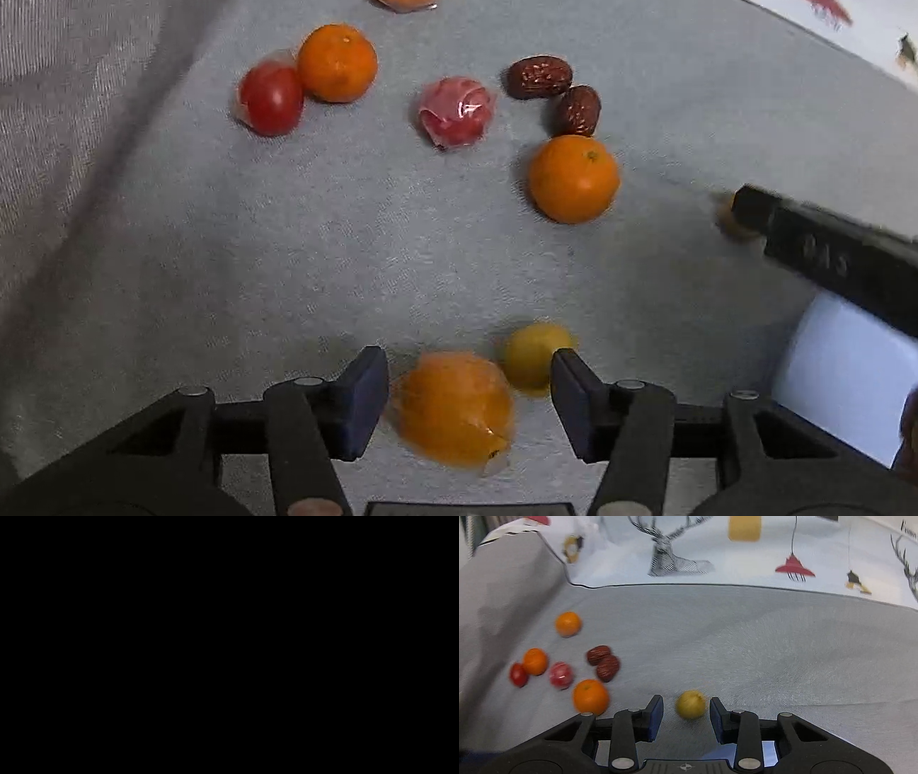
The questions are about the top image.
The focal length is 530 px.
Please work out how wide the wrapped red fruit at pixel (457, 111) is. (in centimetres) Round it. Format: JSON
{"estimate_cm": 3}
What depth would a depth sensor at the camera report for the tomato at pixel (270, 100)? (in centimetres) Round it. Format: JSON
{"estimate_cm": 22}
